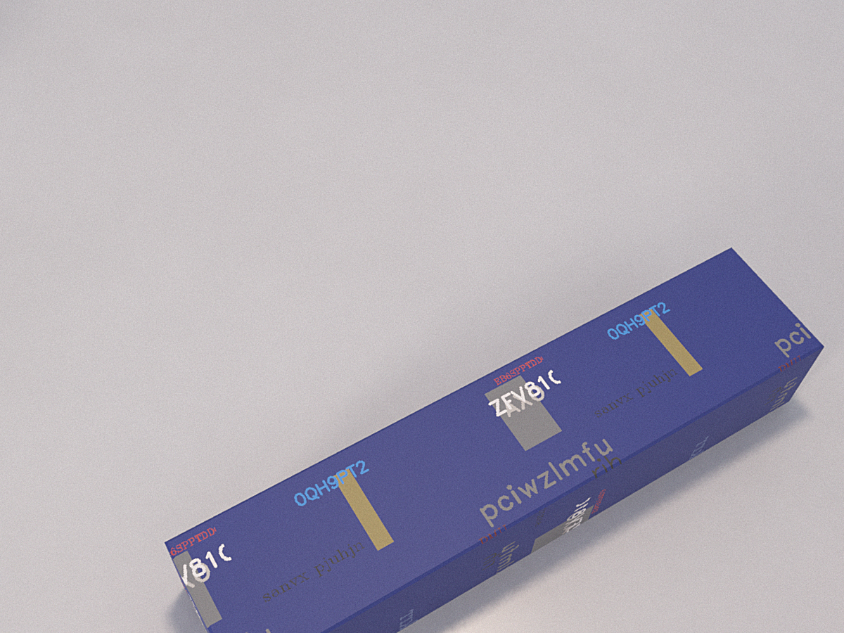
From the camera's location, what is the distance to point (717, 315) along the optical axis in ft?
1.08

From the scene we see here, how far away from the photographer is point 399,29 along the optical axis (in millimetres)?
444

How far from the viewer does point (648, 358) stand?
1.050 feet

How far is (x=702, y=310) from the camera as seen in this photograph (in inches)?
12.99

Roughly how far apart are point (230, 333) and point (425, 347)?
2.55 inches

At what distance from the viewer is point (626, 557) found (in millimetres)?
323

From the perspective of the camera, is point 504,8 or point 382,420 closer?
point 382,420

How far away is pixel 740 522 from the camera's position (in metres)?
0.33

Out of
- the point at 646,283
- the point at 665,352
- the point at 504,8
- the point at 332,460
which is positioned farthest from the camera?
the point at 504,8

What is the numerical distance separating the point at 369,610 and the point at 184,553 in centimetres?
5.0

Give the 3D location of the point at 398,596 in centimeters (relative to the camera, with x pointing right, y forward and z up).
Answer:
(-0.6, 28.2, -7.3)

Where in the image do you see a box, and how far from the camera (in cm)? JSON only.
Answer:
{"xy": [500, 463], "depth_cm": 30.0}

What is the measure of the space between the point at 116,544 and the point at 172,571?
1.9 cm

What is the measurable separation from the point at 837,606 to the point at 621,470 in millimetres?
77

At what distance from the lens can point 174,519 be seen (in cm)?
32.5

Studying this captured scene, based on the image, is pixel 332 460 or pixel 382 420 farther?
pixel 382 420

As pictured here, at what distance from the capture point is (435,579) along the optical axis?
0.946 ft

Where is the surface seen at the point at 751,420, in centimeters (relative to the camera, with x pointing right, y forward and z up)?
(10.4, 34.6, -3.3)
